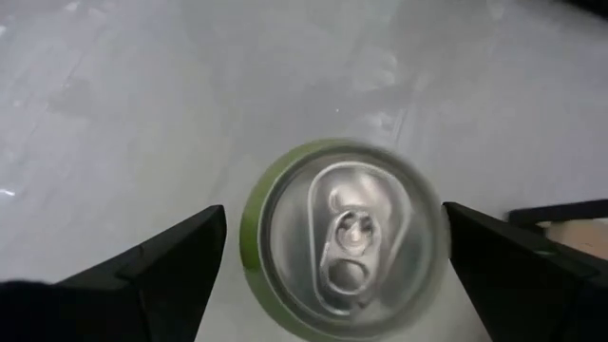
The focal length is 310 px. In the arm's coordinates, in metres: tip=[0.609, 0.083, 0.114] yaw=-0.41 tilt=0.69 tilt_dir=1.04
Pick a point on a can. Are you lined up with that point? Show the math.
Can: pixel (345, 233)
Spot straight below the gripper: (333, 224)
Offset right in the image ≈ -0.001 m
Offset up in the image ≈ -0.005 m
Image right, in the arm's axes = (cos(yaw), sin(yaw)) = (cos(-0.41), sin(-0.41)) = (0.917, -0.399)
Image up, in the arm's axes = (-sin(yaw), cos(yaw)) = (0.399, 0.917)
Move = offset right × image right + offset up × image up = -0.001 × (0.917, -0.399) + (-0.005) × (0.399, 0.917) = (-0.003, -0.004) m
Goal = tip + move = (0.609, 0.083) + (-0.003, -0.004) = (0.606, 0.079) m
Length of the move = √((-0.003)² + (-0.004)²) = 0.005 m
Lined up (within 0.02 m)? 0.005 < 0.02, so yes
